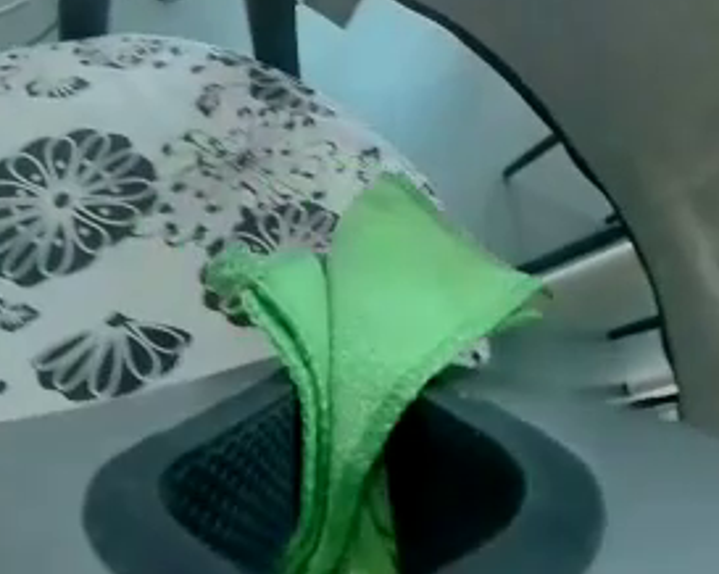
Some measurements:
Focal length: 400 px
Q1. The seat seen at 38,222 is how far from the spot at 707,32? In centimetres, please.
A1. Somewhere around 33.8cm.

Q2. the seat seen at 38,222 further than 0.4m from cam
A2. no

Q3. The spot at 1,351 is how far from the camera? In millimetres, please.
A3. Roughly 155mm from the viewpoint.

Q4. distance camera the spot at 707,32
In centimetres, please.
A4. Roughly 11.6cm from the viewpoint.

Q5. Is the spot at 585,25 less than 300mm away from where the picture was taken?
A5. yes

